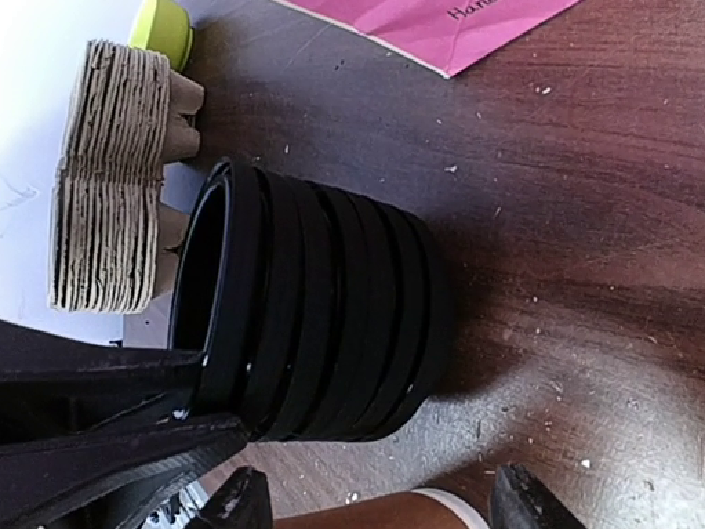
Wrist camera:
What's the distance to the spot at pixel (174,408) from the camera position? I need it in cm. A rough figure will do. Around 11 centimetres.
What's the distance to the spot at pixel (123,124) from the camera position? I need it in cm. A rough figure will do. Around 30 centimetres.
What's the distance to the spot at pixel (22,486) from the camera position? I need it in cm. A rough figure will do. Around 8 centimetres.
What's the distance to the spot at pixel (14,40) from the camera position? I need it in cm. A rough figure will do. Around 44 centimetres.
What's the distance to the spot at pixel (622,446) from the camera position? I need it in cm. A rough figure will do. Around 12 centimetres.
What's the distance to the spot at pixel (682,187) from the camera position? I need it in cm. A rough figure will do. Around 11 centimetres.
